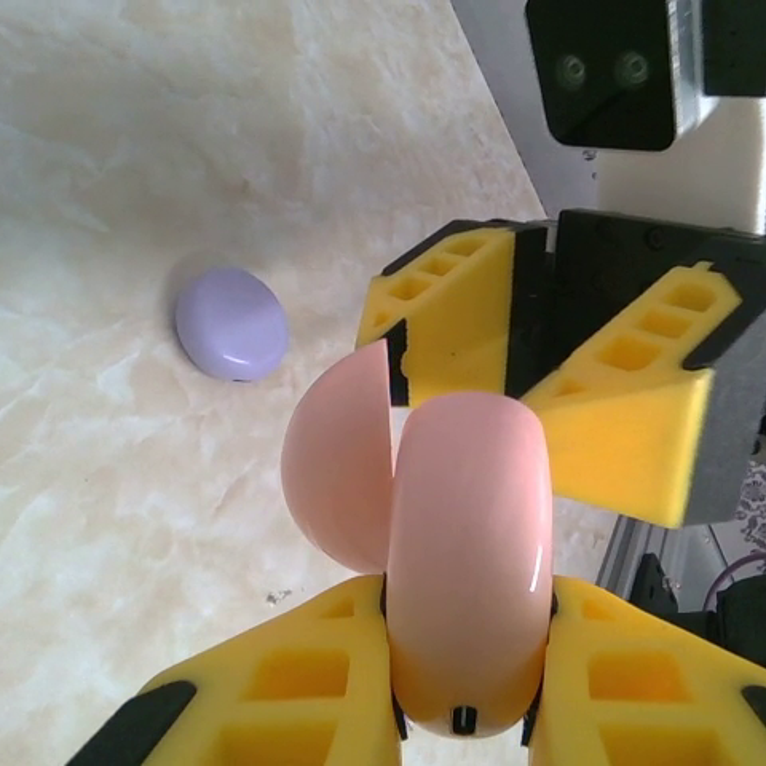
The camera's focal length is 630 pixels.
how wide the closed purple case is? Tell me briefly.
Roughly 4.8 centimetres.
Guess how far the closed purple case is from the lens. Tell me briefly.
Approximately 25.5 centimetres.
